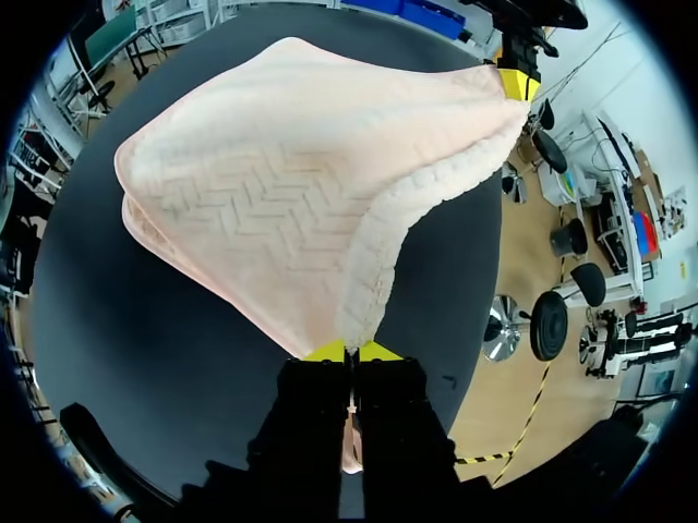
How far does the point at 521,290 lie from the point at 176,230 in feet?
5.186

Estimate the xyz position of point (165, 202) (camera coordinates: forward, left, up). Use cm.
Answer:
(15.2, 17.1, 5.0)

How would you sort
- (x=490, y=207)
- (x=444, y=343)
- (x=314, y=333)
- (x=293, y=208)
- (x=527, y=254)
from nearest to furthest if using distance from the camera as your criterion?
(x=314, y=333) < (x=293, y=208) < (x=444, y=343) < (x=490, y=207) < (x=527, y=254)

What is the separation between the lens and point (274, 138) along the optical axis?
0.578 ft

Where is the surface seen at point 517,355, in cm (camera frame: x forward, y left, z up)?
(103.7, -99.1, -59.5)

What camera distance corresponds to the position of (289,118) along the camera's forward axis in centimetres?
18.4

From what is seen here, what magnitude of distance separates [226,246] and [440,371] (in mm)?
203

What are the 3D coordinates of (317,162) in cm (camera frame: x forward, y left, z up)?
(17.0, 2.9, 7.5)

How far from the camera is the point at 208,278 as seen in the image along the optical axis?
0.144 meters

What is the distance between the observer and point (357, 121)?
0.182 meters

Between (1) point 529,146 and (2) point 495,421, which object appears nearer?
(2) point 495,421

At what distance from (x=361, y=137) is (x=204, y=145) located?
153 mm

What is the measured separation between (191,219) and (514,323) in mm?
1376

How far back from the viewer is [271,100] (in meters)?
0.191

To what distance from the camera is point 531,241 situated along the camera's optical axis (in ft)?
4.120

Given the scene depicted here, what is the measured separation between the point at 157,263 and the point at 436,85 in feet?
1.133

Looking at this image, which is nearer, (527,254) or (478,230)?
(478,230)

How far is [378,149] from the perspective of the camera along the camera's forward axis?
176 millimetres

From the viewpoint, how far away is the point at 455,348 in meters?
0.182

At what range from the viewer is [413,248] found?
19.7 centimetres

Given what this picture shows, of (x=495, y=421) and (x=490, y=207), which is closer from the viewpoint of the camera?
(x=490, y=207)

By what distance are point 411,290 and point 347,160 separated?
11.9 cm

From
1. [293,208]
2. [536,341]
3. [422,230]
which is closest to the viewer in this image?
[293,208]
